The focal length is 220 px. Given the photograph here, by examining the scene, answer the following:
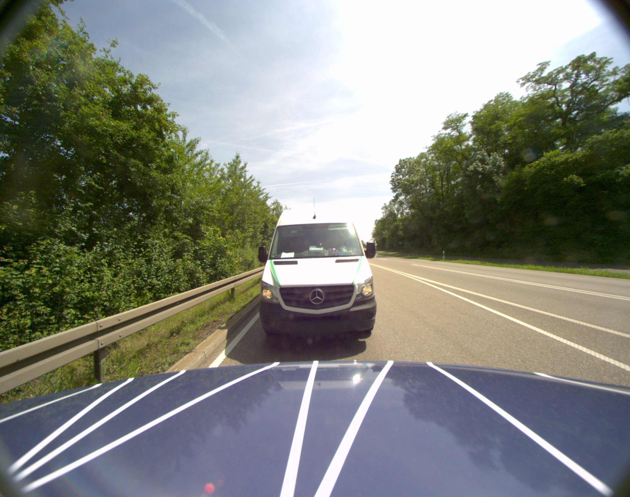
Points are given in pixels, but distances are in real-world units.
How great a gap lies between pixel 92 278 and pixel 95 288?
24 centimetres

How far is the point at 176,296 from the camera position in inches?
302

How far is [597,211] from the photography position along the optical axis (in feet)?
53.2

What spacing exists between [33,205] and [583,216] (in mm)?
28267

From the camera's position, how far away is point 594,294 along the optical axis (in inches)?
267

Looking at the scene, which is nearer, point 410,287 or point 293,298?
point 293,298

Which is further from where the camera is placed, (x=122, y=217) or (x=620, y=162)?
(x=620, y=162)

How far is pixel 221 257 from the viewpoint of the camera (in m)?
9.68

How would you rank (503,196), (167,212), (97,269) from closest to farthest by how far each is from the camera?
(97,269), (167,212), (503,196)

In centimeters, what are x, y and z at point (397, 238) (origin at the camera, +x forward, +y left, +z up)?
(6133, -2260, 338)

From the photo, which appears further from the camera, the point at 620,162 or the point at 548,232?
the point at 548,232

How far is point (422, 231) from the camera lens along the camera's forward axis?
43630mm

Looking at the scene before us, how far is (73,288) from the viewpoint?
4.54 m

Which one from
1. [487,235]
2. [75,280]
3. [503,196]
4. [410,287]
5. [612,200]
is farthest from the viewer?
[487,235]

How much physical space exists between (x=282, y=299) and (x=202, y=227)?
8543 mm

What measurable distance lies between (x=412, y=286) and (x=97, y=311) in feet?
32.2

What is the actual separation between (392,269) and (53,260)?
1583cm

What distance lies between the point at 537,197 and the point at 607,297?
59.4ft

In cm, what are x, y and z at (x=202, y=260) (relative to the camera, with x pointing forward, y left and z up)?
(898, 460, -39)

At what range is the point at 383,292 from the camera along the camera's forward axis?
27.0ft

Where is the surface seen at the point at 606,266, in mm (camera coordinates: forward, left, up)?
(14119, -18522, -1003)

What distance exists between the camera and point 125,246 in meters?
5.65

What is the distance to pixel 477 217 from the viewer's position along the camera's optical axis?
84.7 feet
